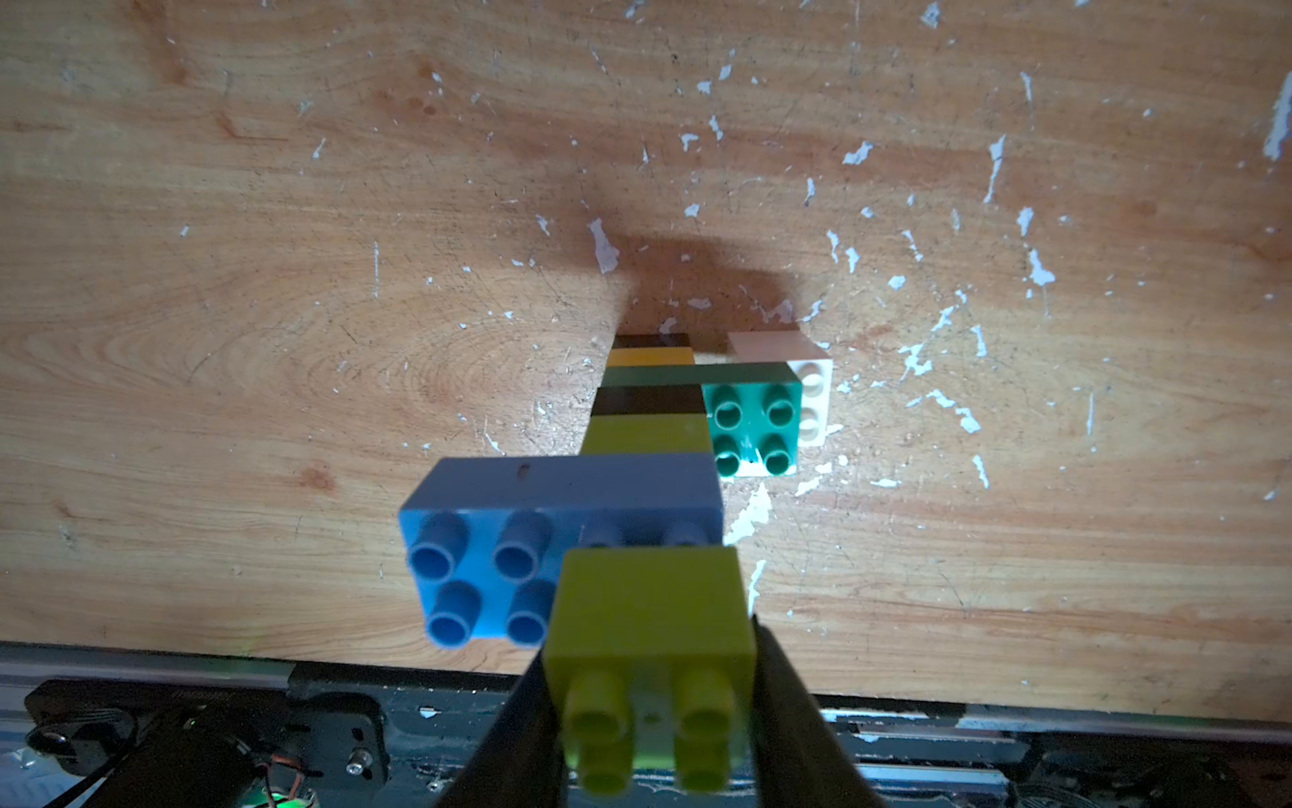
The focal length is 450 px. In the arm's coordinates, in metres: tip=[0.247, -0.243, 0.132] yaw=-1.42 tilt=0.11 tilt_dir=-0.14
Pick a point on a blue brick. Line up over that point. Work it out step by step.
Blue brick: at (495, 517)
Going straight down, the gripper lands at: (645, 411)
Gap right in the image: about -0.029 m
Gap up in the image: about 0.032 m (measured parallel to the ground, though from here the point appears below the landing spot)
Image right, in the arm's axes = (cos(yaw), sin(yaw)) = (cos(-1.42), sin(-1.42)) = (0.150, -0.989)
Image up, in the arm's axes = (-sin(yaw), cos(yaw)) = (0.989, 0.150)
Move = gap right * image right + gap up * image up = -0.029 * (0.150, -0.989) + 0.032 * (0.989, 0.150) = (0.027, 0.033) m
New position = tip + move = (0.247, -0.243) + (0.027, 0.033) = (0.274, -0.210) m
Distance to move = sqrt(0.027^2 + 0.033^2) = 0.043 m
Lined up to begin with (within 0.02 m)? 0.043 >= 0.02, so no
